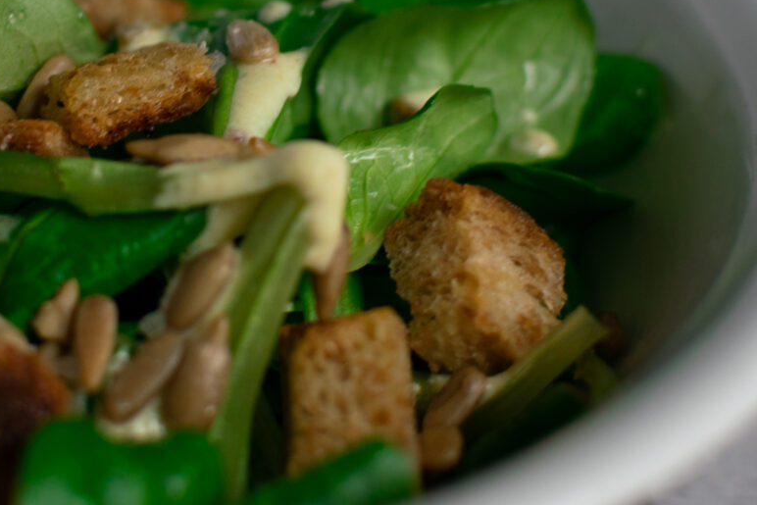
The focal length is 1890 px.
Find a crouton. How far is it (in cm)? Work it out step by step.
Position in the image: (475, 278)
Edges: (428, 183), (515, 361)
Apparent size = √((515 − 428)² + (361 − 183)²) = 198 px
Real size ≈ 1.8 cm
Depth = focal length × real size ÷ apparent size = 1890 × 1.8 ÷ 198 = 17.2 cm
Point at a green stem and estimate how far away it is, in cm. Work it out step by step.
Position in the image: (535, 372)
Edges: (465, 434), (595, 318)
Apparent size = √((595 − 465)² + (434 − 318)²) = 174 px
Real size ≈ 1.6 cm
Depth = focal length × real size ÷ apparent size = 1890 × 1.6 ÷ 174 = 17.4 cm
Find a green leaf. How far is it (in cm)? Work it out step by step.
Position in the image: (258, 321)
Edges: (227, 495), (285, 187)
Apparent size = √((285 − 227)² + (495 − 187)²) = 313 px
Real size ≈ 2.6 cm
Depth = focal length × real size ÷ apparent size = 1890 × 2.6 ÷ 313 = 15.7 cm
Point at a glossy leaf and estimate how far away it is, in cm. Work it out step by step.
Position in the image: (472, 56)
Edges: (320, 75), (594, 56)
Apparent size = √((594 − 320)² + (75 − 56)²) = 275 px
Real size ≈ 2.9 cm
Depth = focal length × real size ÷ apparent size = 1890 × 2.9 ÷ 275 = 19.9 cm
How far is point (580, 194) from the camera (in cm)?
18.7
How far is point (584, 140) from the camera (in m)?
0.197
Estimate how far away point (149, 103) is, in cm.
17.2
